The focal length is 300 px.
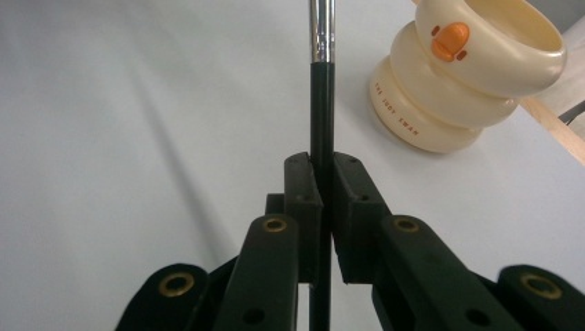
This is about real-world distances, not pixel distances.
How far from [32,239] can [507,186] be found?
327mm

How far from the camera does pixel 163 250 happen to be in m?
0.153

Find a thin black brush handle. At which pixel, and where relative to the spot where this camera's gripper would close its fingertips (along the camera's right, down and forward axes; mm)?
(320, 97), offset (0, -28, -18)

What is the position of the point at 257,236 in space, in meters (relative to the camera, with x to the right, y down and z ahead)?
(-0.008, 0.016, 0.068)

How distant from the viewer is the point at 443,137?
222 millimetres

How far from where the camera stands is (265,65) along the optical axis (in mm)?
248

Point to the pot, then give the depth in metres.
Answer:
(468, 76), 0.181 metres

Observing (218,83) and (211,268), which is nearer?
(211,268)

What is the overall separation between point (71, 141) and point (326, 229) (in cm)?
15.8

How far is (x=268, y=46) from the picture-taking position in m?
0.262

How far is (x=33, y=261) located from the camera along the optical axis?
0.444 feet

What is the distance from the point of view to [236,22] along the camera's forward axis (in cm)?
26.7

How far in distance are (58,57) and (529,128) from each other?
418mm

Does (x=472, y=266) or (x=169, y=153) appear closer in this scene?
(x=169, y=153)

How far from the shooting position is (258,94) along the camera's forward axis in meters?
0.228

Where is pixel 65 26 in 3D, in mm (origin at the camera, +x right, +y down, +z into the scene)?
(-158, -97, 208)

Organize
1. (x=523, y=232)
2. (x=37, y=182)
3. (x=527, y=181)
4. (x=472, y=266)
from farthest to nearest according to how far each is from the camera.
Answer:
(x=527, y=181)
(x=523, y=232)
(x=472, y=266)
(x=37, y=182)

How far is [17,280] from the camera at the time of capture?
5.14 inches

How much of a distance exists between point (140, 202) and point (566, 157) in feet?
1.271
